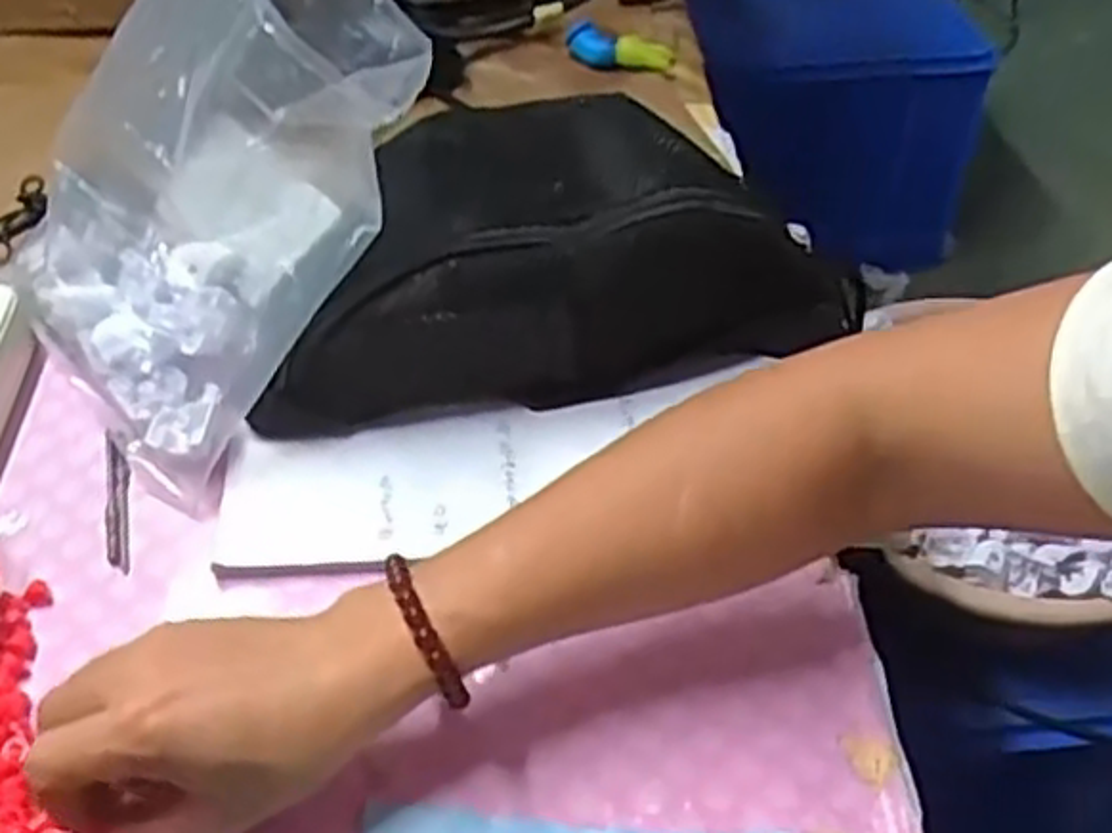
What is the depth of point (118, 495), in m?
0.501
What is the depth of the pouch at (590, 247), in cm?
55.6
